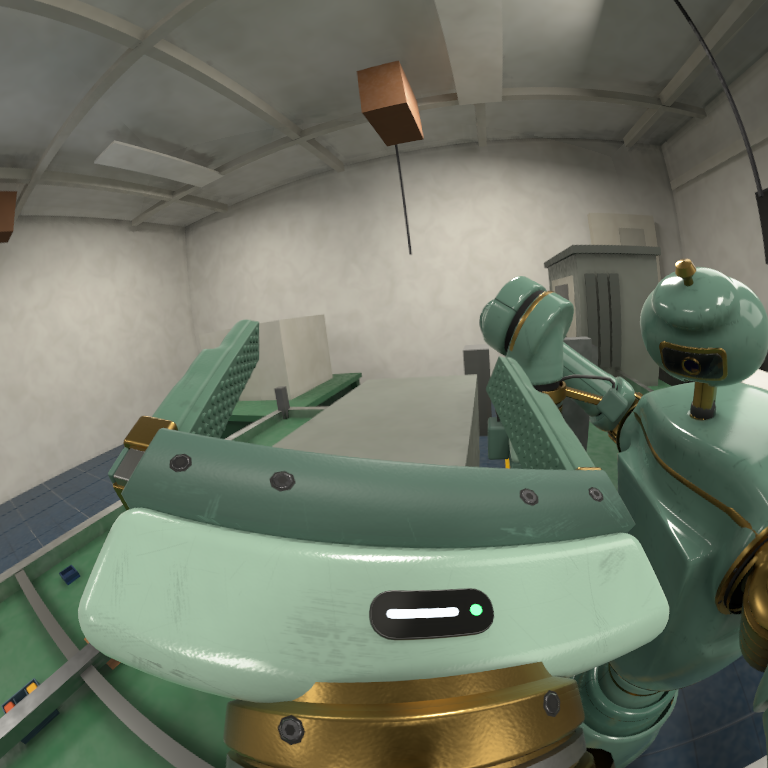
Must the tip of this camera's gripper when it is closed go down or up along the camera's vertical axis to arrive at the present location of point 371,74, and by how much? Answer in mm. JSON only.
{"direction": "up", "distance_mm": 2472}

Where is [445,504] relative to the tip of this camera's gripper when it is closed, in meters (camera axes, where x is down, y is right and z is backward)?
(0.035, 0.013, 0.092)

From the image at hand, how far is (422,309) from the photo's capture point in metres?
4.55

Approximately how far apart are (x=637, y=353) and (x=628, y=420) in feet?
7.28

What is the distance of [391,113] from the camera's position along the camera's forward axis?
205.8 centimetres

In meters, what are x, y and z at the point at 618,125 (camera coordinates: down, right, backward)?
(-3.332, 3.023, -2.655)

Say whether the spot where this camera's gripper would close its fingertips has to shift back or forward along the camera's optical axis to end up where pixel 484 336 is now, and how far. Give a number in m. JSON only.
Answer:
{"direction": "forward", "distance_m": 0.149}

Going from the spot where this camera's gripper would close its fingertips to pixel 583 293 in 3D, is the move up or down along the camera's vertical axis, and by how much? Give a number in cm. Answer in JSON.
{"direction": "up", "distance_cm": 64.7}

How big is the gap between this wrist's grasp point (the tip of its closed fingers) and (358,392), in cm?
70.7

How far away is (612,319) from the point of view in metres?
2.05

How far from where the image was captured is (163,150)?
2.62m

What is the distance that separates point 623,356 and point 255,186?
17.735 ft

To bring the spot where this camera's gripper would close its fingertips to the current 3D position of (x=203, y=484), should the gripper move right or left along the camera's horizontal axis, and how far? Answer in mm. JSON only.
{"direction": "left", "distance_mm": 31}

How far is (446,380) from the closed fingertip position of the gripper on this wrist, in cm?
74.3

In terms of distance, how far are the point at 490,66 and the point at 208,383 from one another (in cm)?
331.3

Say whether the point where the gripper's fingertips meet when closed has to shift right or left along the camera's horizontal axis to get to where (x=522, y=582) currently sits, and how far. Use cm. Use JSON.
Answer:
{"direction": "right", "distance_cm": 2.5}

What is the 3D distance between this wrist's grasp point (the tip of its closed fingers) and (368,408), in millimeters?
558

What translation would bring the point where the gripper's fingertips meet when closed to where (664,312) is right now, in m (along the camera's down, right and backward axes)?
(-0.057, 0.273, -0.088)

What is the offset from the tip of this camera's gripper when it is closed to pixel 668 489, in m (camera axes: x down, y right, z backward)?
(0.141, 0.347, -0.139)

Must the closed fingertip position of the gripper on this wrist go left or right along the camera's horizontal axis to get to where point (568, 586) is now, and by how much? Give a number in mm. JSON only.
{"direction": "right", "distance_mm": 34}
